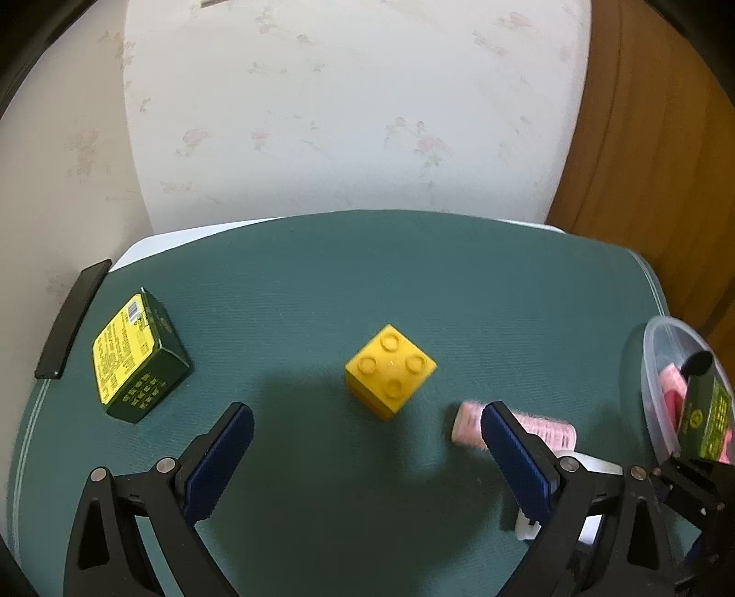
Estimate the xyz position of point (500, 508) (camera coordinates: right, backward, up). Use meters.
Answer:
(0.069, -0.119, -0.099)

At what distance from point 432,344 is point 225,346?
12.8 centimetres

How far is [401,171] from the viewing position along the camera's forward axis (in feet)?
1.410

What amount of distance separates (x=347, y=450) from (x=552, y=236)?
27.7cm

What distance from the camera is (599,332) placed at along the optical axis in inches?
7.39

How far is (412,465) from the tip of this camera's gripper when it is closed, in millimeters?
44

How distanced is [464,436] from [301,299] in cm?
12.7

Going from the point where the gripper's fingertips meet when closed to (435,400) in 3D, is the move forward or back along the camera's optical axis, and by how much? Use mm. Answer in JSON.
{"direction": "forward", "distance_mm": 24}

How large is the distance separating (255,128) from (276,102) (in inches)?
1.91

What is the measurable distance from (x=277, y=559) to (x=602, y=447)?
21.0 centimetres

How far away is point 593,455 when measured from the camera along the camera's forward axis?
13.3 cm

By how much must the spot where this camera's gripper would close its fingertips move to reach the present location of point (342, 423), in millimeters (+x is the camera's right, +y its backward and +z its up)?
(-16, -14, -18)

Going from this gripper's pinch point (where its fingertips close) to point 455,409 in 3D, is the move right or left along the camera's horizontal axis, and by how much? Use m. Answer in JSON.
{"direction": "right", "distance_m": 0.047}

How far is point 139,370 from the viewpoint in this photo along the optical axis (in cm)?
11.6

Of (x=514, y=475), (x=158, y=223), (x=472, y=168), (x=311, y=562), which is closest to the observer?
(x=514, y=475)

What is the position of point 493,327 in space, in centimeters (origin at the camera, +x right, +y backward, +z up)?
(8.2, -18.2, -0.3)

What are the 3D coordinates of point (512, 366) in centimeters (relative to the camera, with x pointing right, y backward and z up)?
(9.0, -16.8, -2.8)

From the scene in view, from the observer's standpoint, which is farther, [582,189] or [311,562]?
[582,189]

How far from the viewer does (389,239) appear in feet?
0.700

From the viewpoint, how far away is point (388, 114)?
1.148ft

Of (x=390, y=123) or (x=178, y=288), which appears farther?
(x=390, y=123)

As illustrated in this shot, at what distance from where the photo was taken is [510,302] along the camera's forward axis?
0.637 feet

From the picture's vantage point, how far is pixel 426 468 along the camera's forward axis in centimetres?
13.3

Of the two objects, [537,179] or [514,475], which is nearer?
[514,475]

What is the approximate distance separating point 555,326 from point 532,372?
0.050 m

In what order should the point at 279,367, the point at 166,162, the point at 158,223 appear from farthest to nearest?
the point at 158,223 > the point at 166,162 > the point at 279,367

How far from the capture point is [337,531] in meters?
0.112
